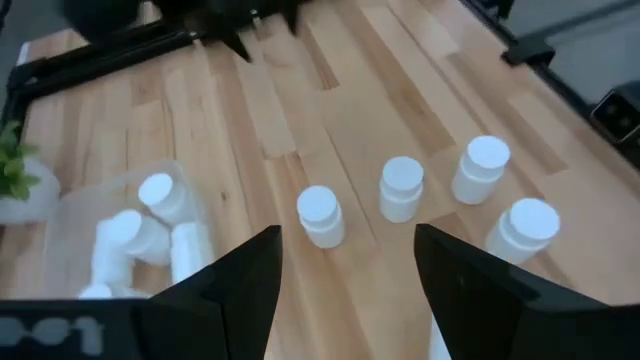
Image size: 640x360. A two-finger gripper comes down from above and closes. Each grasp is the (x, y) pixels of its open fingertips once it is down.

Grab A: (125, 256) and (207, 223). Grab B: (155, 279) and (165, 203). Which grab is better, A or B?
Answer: A

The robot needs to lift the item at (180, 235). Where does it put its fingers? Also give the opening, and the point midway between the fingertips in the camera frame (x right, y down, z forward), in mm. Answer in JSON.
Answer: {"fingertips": [[131, 258], [196, 190]], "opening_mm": 90, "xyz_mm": [-161, 41, 331]}

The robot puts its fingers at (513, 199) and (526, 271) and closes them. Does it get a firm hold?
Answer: Yes

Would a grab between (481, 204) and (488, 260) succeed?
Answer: No

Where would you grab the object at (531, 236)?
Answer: [[490, 209], [551, 259]]

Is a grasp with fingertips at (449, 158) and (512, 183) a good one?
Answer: Yes

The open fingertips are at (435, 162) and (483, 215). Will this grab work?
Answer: No

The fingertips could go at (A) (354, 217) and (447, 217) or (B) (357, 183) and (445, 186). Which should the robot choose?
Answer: B

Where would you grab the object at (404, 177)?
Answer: [[370, 186], [432, 193]]

